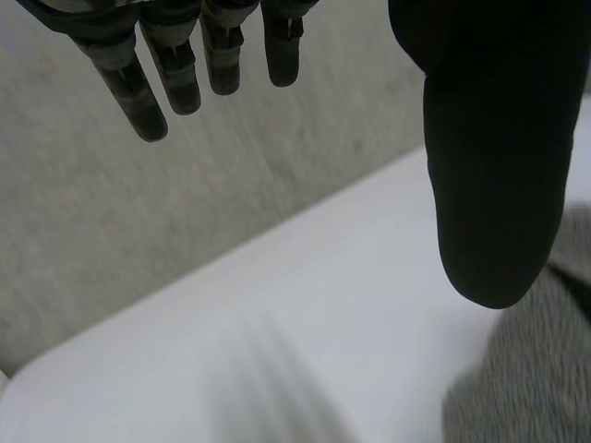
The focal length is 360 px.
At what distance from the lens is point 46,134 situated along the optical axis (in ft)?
1.863

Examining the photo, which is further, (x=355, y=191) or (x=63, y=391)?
(x=355, y=191)

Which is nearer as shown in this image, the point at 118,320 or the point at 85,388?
the point at 85,388

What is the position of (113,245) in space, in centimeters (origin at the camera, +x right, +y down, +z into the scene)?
(-32.9, 3.7, 64.7)

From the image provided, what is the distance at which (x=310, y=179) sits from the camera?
76.8 cm

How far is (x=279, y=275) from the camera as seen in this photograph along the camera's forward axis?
0.586 m

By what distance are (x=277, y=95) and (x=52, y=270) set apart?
51.1 cm

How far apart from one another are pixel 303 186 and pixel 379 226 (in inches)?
8.55

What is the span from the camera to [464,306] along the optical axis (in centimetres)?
39.8

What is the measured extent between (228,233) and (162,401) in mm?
353

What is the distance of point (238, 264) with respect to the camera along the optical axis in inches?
26.30

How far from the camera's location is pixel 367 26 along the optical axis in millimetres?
733

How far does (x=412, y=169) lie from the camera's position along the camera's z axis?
76.3 cm

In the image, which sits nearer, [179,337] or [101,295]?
[179,337]

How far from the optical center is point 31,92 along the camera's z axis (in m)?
0.548

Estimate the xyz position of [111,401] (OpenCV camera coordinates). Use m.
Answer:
(-0.238, 0.229, 0.463)

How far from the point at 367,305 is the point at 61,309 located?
542 millimetres
